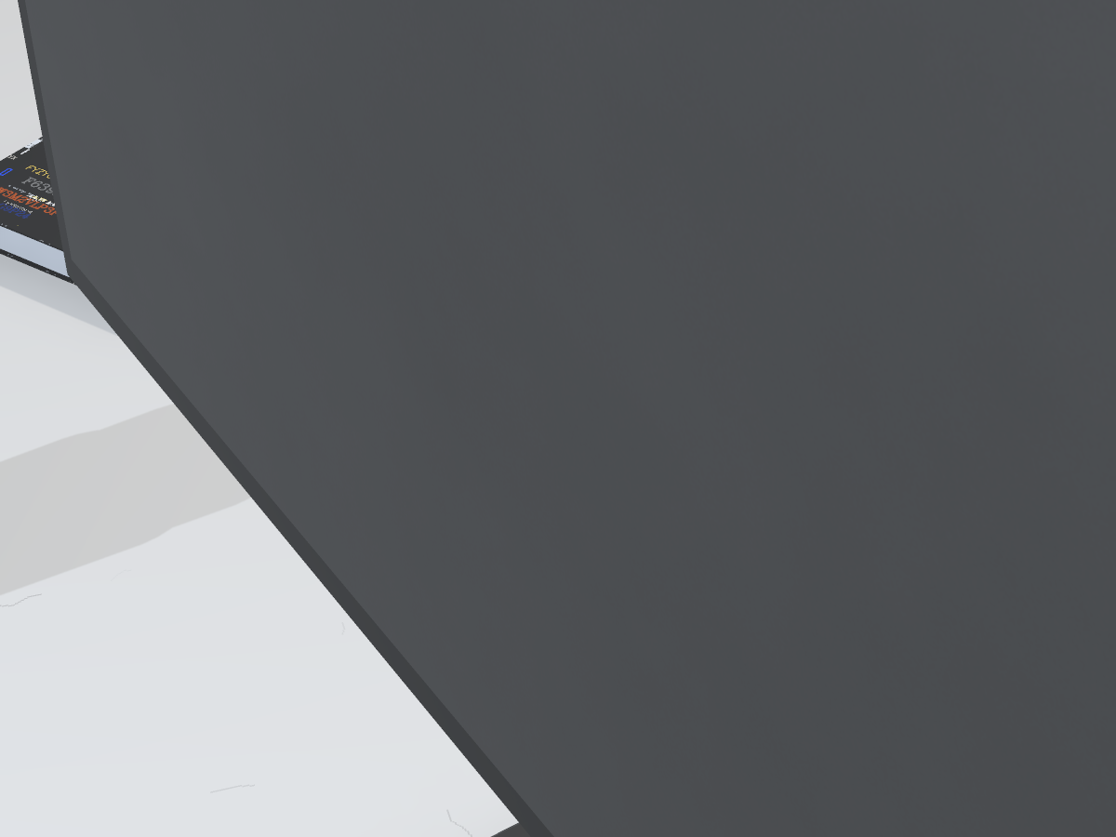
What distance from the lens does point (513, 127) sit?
0.343 metres

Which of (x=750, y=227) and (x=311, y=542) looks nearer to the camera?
(x=750, y=227)

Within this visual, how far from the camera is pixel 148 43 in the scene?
49.4 centimetres

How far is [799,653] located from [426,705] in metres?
0.184

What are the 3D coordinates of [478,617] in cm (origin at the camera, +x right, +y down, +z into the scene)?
(-1.8, 4.5, 43.6)

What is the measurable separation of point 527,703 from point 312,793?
0.699 ft

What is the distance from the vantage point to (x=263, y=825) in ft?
2.005

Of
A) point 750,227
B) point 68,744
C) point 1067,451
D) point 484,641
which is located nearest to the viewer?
point 1067,451

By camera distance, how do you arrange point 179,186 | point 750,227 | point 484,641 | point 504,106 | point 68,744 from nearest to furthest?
point 750,227 < point 504,106 < point 484,641 < point 179,186 < point 68,744

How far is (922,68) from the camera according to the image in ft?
0.805

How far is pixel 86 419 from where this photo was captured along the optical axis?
77.4 cm

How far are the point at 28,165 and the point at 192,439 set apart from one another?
0.682 feet

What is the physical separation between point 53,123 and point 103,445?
0.646ft

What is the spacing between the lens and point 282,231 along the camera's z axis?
0.458 meters

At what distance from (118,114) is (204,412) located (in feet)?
0.288

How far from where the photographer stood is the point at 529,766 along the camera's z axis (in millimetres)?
440

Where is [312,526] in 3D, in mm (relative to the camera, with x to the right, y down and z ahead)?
(-64, 29, 514)

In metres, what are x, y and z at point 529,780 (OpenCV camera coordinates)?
(-0.006, 0.082, 0.443)

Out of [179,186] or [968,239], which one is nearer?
[968,239]

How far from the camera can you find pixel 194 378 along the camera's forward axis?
55.9 cm

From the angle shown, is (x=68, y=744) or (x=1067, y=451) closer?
(x=1067, y=451)

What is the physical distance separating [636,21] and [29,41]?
34.0cm

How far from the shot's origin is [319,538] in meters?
0.512
